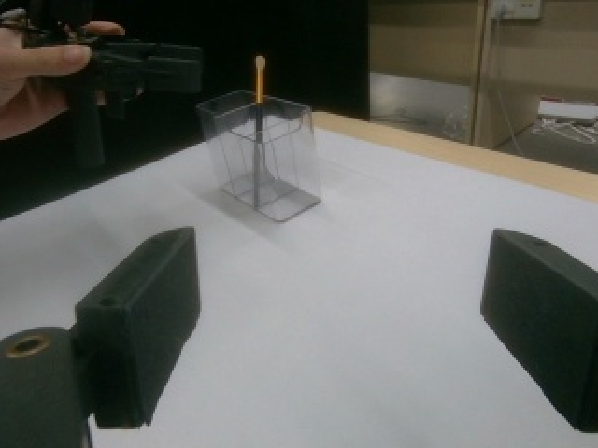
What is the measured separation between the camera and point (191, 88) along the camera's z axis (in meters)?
0.329

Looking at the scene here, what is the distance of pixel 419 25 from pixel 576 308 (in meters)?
1.975

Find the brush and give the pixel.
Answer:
(258, 79)

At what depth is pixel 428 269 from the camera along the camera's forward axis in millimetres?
324

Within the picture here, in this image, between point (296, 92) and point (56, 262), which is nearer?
point (56, 262)

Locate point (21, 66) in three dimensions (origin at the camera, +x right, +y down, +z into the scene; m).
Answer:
(-0.202, -0.115, 0.296)

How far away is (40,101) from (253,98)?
7.66 inches

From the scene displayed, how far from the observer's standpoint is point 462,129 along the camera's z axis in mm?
2232

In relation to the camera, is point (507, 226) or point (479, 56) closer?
point (507, 226)

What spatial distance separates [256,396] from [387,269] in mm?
144

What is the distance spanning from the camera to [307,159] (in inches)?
15.26

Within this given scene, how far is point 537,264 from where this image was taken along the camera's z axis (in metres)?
0.081

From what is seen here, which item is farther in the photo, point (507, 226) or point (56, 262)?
point (56, 262)

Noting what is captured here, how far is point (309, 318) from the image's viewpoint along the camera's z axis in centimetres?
29.9

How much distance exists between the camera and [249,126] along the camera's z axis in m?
0.421

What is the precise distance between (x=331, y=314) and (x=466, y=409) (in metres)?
0.108

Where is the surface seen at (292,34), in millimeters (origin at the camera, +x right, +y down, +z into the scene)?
(-19, -547, 1167)

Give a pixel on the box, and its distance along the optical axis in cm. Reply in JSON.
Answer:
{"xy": [270, 159], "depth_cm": 36.9}

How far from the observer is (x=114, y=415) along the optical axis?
0.069 meters
